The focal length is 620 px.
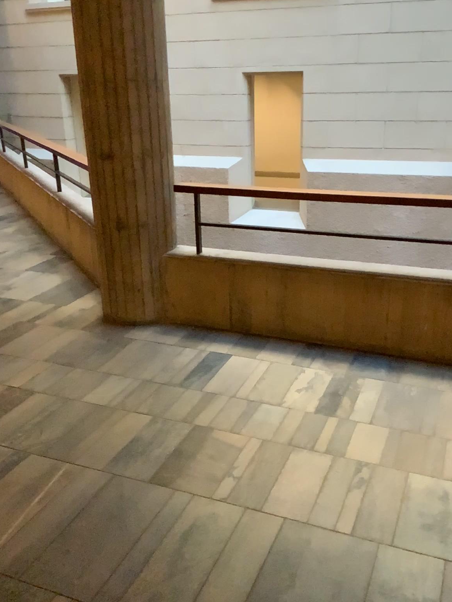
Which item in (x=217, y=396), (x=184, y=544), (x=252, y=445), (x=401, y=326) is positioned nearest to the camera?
(x=184, y=544)

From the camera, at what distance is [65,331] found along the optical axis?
4032 millimetres

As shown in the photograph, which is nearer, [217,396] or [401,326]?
[217,396]

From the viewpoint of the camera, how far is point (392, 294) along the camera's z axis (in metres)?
3.53

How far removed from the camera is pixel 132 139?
3.70 metres

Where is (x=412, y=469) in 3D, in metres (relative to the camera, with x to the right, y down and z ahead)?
(0.78, 0.70, 2.59)

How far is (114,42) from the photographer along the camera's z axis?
138 inches

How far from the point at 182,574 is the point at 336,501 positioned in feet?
2.21

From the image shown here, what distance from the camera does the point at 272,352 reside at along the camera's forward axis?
3.70 metres

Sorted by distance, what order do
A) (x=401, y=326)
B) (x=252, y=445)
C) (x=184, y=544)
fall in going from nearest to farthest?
(x=184, y=544)
(x=252, y=445)
(x=401, y=326)

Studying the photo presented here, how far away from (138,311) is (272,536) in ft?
7.02

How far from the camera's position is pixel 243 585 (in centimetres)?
204

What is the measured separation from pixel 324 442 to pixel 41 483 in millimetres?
1227

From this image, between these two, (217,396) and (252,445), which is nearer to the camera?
(252,445)

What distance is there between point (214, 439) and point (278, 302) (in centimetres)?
121

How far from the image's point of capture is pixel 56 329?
13.4 ft

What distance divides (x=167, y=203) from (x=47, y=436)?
1.69 metres

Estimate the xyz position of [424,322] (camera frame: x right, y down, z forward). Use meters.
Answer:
(1.12, 0.13, 3.49)

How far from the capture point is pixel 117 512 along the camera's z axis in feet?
7.84

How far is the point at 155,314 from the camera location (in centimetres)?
413

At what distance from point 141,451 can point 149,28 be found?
235 centimetres

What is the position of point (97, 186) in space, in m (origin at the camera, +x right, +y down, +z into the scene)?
(-0.79, -0.71, 3.80)
